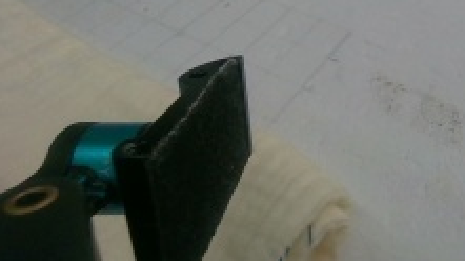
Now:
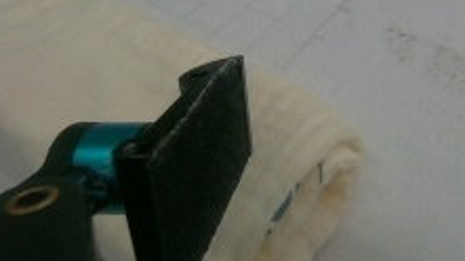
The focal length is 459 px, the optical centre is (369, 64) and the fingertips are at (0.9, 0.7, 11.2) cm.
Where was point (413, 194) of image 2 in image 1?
[402, 249]
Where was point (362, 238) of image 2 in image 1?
out of view
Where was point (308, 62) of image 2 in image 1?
[297, 114]
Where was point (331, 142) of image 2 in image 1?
[320, 203]
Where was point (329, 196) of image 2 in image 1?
[319, 257]
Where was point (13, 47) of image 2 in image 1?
[7, 110]
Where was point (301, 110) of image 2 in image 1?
[291, 171]
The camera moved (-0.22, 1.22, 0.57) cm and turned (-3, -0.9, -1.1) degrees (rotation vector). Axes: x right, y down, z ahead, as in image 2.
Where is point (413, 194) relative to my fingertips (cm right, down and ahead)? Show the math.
Match in image 1: (402, 249)
Lens distortion: small
Without the rotation = (402, 249) rotated by (3, 0.9, 1.1) degrees = (405, 222)
Disparity in y = 222 - 194 = 28 px
Pixels from centre = 222 - 64 = 158 px
Depth = (focal length × move down - pixels from centre × move ahead) / disparity = (459 × 1.22 - 158 × 0.57) / 28 = (559.98 - 90.06) / 28 = 469.92 / 28 = 16.8 cm
Right of the camera = (x - centre x) × depth / focal length = (413 - 369) × 16.8 / 459 = 1.6 cm
Down from the camera = (y - centre y) × depth / focal length = (194 - 64) × 16.8 / 459 = 4.8 cm
Offset = (right, down, depth) - fingertips = (1.6, 4.8, 16.8) - (0.9, 0.7, 11.2) = (0.7, 4.1, 5.6) cm
Between the fingers? no
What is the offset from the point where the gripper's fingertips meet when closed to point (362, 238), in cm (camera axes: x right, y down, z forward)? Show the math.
Match in image 1: out of view, so can't triangulate
Estimated depth ≈ 15.2 cm
Right of the camera = (x - centre x) × depth / focal length = (362 - 369) × 15.2 / 459 = -0.2 cm
Down from the camera = (y - centre y) × depth / focal length = (238 - 64) × 15.2 / 459 = 5.8 cm
Offset = (right, down, depth) - fingertips = (-0.2, 5.8, 15.2) - (0.9, 0.7, 11.2) = (-1.1, 5.1, 4.0) cm
Between the fingers? no
